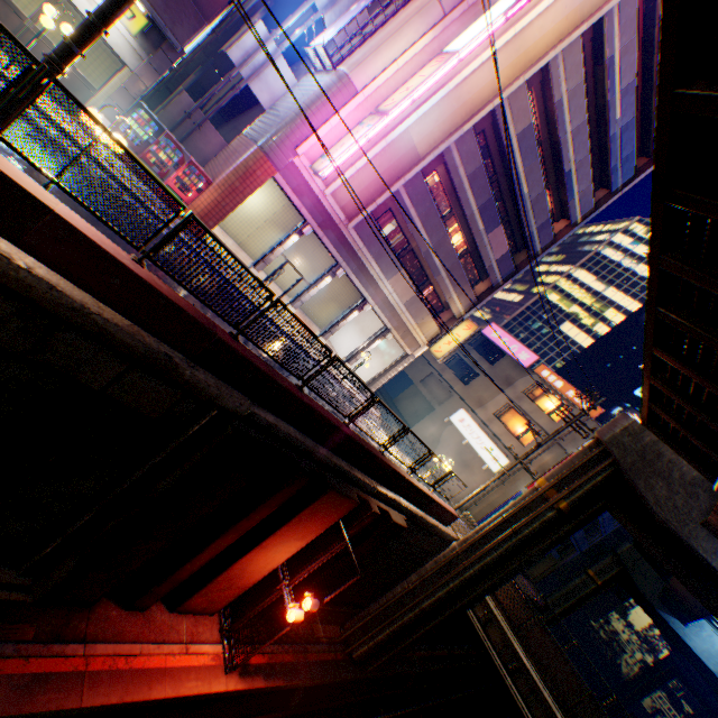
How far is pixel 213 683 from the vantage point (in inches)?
390

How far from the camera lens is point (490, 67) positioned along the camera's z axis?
53.0 feet

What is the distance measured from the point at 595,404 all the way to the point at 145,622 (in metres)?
19.0

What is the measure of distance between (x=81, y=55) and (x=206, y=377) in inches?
200

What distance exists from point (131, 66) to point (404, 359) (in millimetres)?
19356

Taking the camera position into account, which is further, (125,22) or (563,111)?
(563,111)

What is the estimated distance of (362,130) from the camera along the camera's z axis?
47.3 ft

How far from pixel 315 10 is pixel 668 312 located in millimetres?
21543

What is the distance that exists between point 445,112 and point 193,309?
15.8 m

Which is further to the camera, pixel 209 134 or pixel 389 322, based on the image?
pixel 389 322

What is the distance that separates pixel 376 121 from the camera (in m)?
14.2

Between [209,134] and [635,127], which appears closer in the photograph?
[209,134]

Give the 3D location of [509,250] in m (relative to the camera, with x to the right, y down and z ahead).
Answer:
(9.52, -6.83, 22.66)

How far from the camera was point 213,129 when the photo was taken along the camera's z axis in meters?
17.6

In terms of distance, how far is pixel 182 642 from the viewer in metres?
9.97

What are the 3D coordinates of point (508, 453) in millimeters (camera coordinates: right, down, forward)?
(11570, 7324, 27734)

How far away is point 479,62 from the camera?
1553cm

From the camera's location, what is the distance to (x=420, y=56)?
1484 cm

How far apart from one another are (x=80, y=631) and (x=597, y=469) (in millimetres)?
17003

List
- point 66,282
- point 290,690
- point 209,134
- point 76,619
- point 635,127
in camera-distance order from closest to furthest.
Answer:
point 66,282 → point 76,619 → point 290,690 → point 209,134 → point 635,127

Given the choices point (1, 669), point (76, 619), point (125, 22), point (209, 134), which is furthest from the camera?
point (209, 134)

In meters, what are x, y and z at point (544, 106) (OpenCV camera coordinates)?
(10.03, -13.66, 19.39)

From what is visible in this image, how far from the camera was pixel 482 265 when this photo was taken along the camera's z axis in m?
24.2
